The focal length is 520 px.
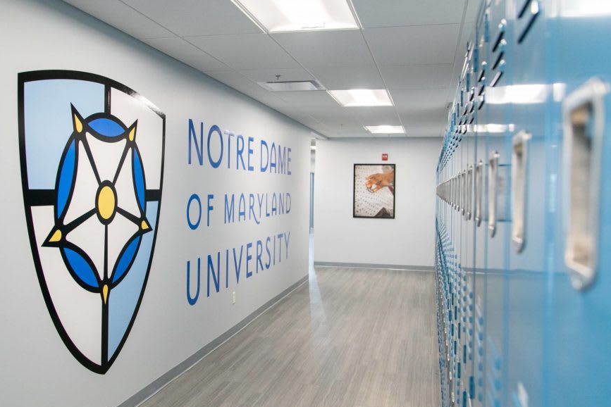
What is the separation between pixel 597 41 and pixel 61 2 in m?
2.80

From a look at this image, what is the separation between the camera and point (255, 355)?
4.29m

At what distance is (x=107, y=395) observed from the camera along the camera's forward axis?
9.53 ft

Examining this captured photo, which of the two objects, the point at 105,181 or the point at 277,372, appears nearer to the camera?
the point at 105,181

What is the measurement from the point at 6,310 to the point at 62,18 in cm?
141

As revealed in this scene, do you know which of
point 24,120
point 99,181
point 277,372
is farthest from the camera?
point 277,372

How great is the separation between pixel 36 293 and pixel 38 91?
3.06ft

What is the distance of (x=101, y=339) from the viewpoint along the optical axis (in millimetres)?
2834

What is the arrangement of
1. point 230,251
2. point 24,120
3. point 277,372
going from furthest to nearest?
point 230,251 > point 277,372 > point 24,120

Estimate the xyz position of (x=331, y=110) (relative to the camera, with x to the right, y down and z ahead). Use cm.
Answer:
(29, -104, 579)

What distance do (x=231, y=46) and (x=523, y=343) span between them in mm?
3088

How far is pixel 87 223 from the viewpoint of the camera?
2.72 meters

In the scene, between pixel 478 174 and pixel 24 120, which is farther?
pixel 24 120

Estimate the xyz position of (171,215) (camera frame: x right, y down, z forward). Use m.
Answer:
(-0.94, 0.09, 3.62)

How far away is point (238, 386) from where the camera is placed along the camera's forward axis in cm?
363

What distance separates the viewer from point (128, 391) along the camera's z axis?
3101mm

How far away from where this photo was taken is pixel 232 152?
15.6ft

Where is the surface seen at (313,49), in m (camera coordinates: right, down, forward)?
(0.05, -0.97, 3.28)

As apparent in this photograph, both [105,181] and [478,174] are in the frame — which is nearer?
[478,174]

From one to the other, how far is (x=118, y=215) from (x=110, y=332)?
660 mm

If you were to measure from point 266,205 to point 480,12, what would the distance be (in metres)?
4.85

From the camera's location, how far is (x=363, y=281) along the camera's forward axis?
7.88m

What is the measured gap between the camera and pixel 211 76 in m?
4.23
